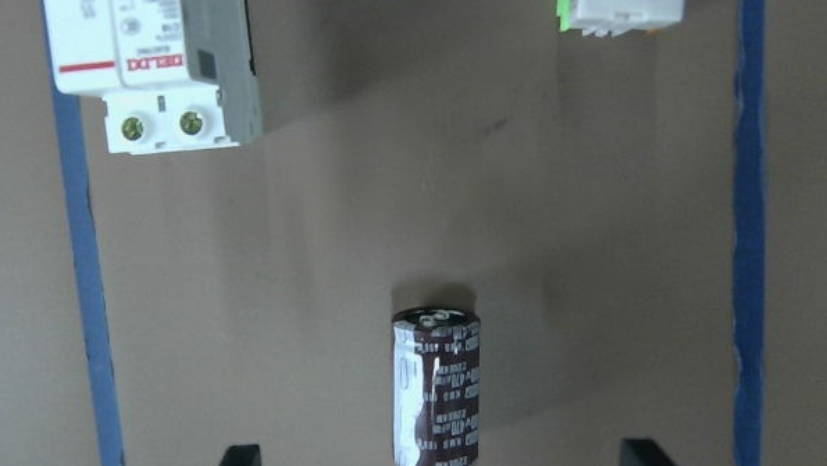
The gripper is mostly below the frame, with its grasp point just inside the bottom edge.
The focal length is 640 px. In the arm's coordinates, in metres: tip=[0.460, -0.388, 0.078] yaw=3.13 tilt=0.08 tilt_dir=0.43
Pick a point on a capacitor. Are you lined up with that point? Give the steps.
Capacitor: at (435, 337)
Going straight down, the gripper lands at: (435, 389)
Offset right in the picture ≈ 0.000 m
Offset up in the picture ≈ 0.017 m
Picture right, in the arm's axes = (cos(yaw), sin(yaw)) = (cos(3.13), sin(3.13)) = (-1.000, 0.012)
Picture up, in the arm's axes = (-sin(yaw), cos(yaw)) = (-0.012, -1.000)
Move = offset right · picture right + offset up · picture up = 0.000 · (-1.000, 0.012) + 0.017 · (-0.012, -1.000) = (0.000, -0.017) m
New position = tip + move = (0.460, -0.388) + (0.000, -0.017) = (0.460, -0.405) m
Distance to move = √(0.000² + (-0.017)²) = 0.017 m
Lined up (within 0.02 m)? 0.017 < 0.02, so yes
